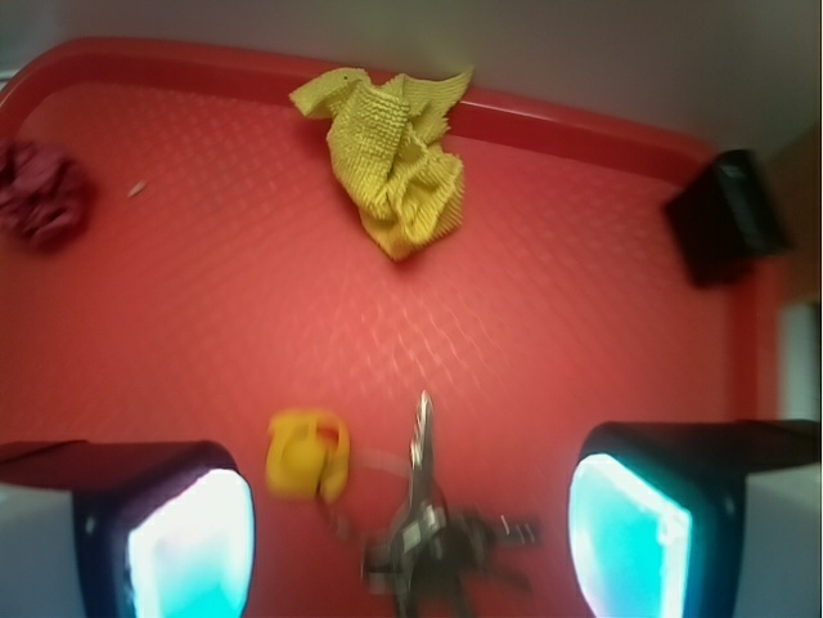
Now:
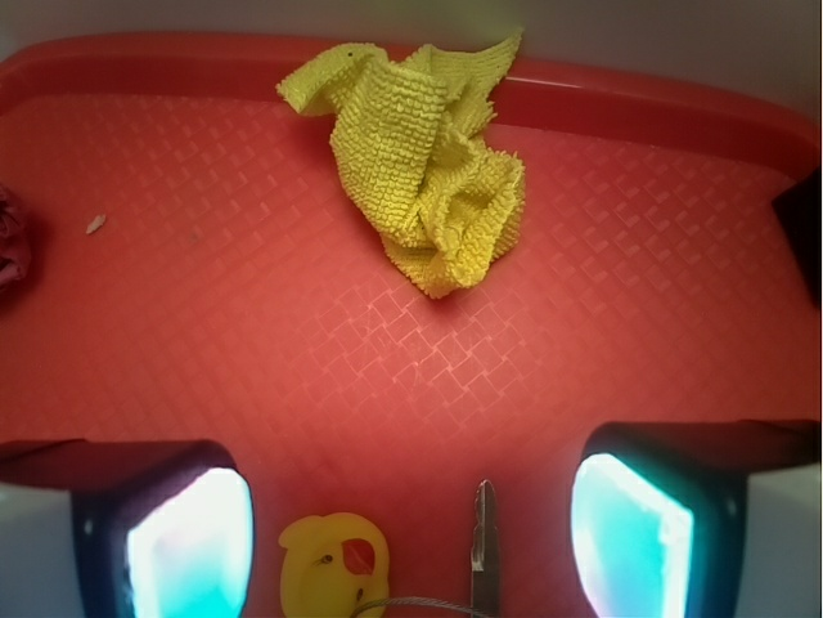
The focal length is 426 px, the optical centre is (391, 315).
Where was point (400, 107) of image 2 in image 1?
[377, 117]
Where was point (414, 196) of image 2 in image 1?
[384, 180]
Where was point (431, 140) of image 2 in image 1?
[397, 141]
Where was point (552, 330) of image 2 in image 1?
[482, 289]
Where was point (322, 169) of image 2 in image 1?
[318, 159]
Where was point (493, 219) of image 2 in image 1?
[438, 199]
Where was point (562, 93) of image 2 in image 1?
[502, 116]
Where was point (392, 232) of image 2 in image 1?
[367, 205]
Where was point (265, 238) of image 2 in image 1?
[271, 208]
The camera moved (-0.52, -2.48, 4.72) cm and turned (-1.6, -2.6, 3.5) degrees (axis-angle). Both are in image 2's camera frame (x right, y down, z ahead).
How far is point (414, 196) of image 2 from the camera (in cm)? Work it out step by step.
Same point in image 1: (384, 180)
Lens distortion: small
Corrected for the turn = (384, 180) rotated by (1.6, 2.6, -3.5) degrees = (395, 167)
Shift in y = 167 - 196 = -29 px
Pixels from centre = 167 - 315 = -148 px
Depth = (focal length * move down - pixels from centre * move ahead) / shift = (426 * (-2.48) - (-148) * 4.72) / (-29) = (-1056.48 - (-698.56)) / (-29) = -357.92 / (-29) = 12.3 cm
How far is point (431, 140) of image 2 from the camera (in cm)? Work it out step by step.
Same point in image 1: (397, 141)
Lens distortion: small
Corrected for the turn = (397, 141) rotated by (1.6, 2.6, -3.5) degrees = (405, 126)
Shift in x = 405 - 431 = -26 px
Pixels from centre = 405 - 391 = 14 px
Depth = (focal length * move right - pixels from centre * move ahead) / shift = (426 * (-0.52) - 14 * 4.72) / (-26) = (-221.52 - 66.08) / (-26) = -287.6 / (-26) = 11.1 cm
